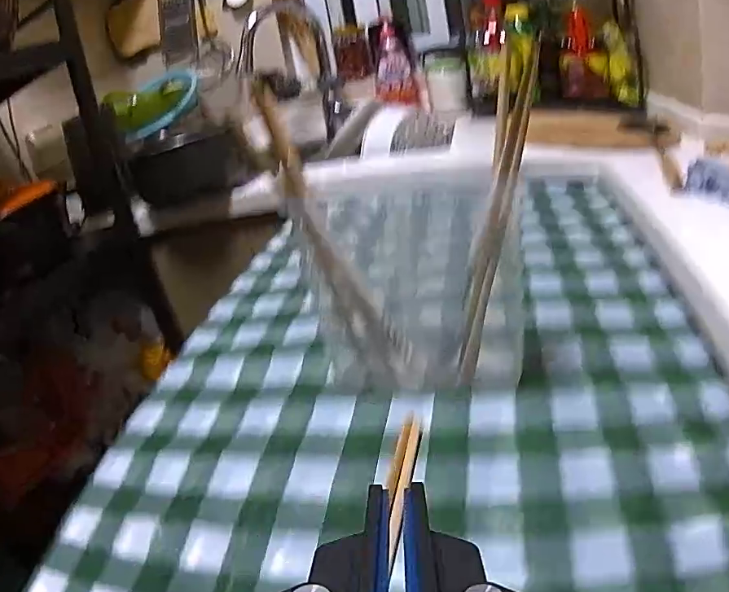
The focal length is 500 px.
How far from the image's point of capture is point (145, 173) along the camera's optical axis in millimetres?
765

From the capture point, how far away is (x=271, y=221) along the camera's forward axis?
0.845 metres

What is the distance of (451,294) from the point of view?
1.067ft

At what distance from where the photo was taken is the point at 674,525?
0.214m

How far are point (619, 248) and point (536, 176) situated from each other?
0.244m

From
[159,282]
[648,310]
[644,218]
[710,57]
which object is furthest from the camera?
[159,282]

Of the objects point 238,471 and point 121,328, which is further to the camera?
point 121,328

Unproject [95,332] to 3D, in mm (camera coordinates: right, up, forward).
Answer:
(-551, -55, 921)

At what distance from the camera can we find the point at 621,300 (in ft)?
1.382

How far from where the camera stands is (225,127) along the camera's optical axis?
77.8 cm

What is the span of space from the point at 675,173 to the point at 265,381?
20.73 inches

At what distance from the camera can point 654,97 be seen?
2.957 ft

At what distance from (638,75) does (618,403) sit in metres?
0.955

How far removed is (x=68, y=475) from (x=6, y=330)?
28.0 centimetres

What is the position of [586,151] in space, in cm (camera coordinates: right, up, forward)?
(34.2, 23.9, 71.3)

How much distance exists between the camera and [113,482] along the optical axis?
332mm

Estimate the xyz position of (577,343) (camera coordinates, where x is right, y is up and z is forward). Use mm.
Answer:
(171, -34, 376)

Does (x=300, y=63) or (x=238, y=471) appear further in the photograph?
(x=300, y=63)

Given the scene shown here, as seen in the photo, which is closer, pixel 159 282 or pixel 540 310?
pixel 540 310

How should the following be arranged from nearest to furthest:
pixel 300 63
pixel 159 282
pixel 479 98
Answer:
pixel 159 282, pixel 479 98, pixel 300 63

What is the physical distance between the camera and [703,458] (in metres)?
0.247

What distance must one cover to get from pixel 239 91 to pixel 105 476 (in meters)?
1.208

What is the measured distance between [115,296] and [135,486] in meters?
0.713
